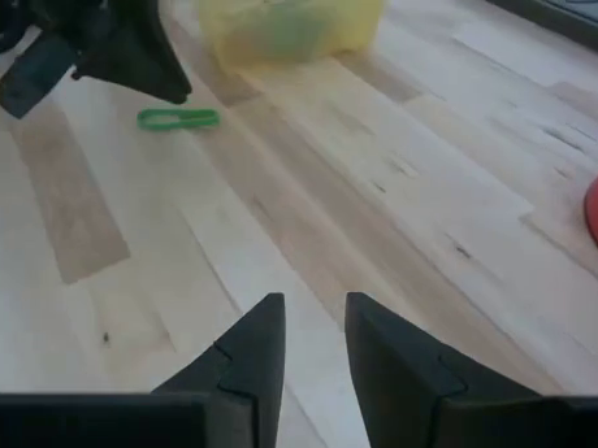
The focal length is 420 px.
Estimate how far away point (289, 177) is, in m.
0.331
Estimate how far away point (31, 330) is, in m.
0.258
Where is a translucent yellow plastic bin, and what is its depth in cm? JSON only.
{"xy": [261, 31], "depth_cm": 39.8}
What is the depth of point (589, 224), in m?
0.288
